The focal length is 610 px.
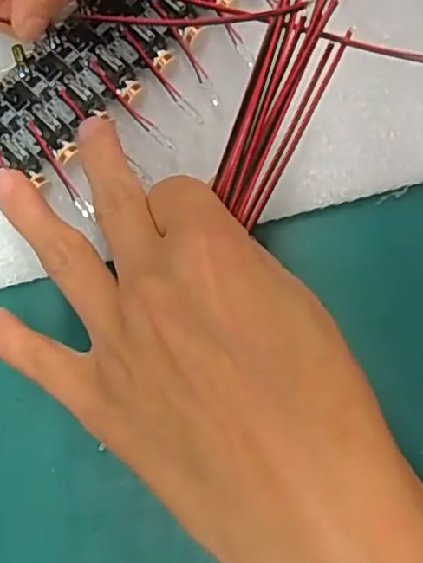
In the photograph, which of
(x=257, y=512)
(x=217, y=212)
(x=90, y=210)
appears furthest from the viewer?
(x=90, y=210)

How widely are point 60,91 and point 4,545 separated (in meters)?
0.16

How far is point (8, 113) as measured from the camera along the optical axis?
215 millimetres

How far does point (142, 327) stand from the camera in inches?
5.96

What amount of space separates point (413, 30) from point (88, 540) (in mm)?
214

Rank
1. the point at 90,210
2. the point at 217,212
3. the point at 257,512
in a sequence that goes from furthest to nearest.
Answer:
1. the point at 90,210
2. the point at 217,212
3. the point at 257,512

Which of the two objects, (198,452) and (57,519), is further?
(57,519)

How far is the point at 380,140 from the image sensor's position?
0.22 m

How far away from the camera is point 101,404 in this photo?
16.0cm

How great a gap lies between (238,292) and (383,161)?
103mm

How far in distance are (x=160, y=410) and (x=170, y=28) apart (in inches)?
5.53

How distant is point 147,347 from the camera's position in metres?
0.15

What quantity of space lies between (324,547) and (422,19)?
18.4 centimetres

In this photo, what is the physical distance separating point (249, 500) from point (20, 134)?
0.15m

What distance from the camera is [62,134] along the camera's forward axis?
21.3 centimetres

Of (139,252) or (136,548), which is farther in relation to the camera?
(136,548)

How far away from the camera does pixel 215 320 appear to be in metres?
0.14

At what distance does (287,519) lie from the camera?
0.14 meters

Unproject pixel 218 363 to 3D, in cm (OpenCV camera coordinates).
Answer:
(0.1, 1.9, 14.3)

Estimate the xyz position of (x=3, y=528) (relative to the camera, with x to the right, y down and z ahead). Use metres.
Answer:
(-0.070, 0.083, 0.207)

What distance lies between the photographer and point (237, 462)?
0.14m

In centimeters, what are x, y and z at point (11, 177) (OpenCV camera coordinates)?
(-6.3, -3.2, 18.7)
